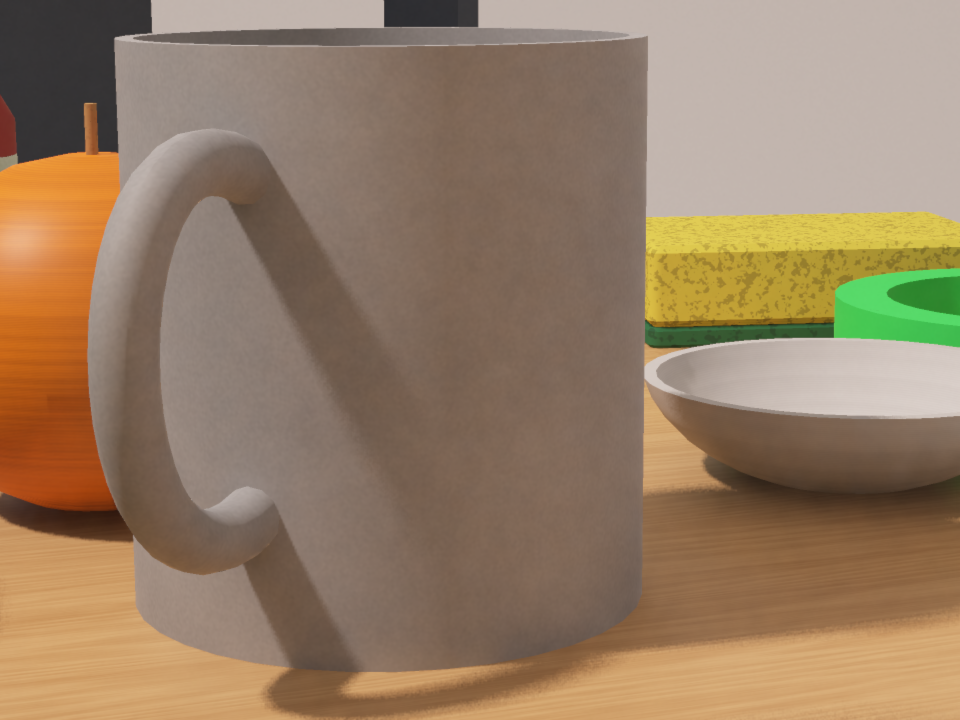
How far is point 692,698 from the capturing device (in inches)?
12.21

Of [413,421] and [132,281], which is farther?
[413,421]

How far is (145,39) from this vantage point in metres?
0.354

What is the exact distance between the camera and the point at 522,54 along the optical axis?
0.310 meters

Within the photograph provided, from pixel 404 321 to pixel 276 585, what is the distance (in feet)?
0.155

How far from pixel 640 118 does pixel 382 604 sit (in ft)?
0.295

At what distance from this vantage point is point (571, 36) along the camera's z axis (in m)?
0.373

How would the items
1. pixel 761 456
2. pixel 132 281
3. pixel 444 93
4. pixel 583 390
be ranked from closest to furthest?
pixel 132 281
pixel 444 93
pixel 583 390
pixel 761 456

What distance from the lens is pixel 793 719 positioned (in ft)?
0.989

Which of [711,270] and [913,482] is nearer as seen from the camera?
[913,482]

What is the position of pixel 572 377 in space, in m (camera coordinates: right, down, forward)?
(0.015, 0.003, 0.326)

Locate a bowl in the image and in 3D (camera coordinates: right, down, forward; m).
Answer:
[818, 389], at (0.079, 0.007, 0.479)

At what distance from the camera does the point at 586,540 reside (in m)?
0.334

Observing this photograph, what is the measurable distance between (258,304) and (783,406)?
0.192 metres

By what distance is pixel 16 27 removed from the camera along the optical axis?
3.283 metres

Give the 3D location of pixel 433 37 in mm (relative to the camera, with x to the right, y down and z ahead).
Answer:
(-9, -61, 388)

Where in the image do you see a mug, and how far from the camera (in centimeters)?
(377, 340), 31.2 centimeters

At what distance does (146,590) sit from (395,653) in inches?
1.95

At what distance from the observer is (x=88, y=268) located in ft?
1.252
